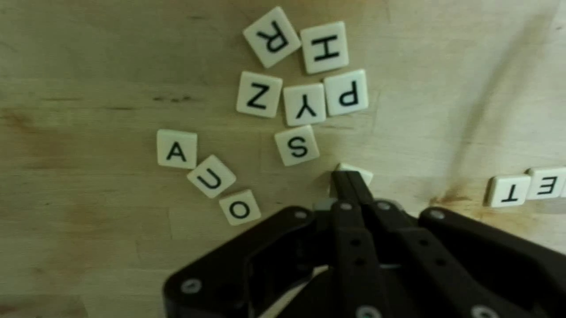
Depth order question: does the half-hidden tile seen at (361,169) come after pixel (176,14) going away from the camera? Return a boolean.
True
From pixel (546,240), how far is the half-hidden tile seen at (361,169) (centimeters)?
That's roughly 13.2cm.
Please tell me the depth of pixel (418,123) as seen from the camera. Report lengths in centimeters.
Looks like 16.2cm.
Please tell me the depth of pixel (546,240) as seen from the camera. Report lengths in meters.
Pixel (546,240) sits about 0.202m away.
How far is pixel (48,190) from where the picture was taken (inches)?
Around 6.9in.
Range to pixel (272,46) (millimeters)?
Looks like 139mm.
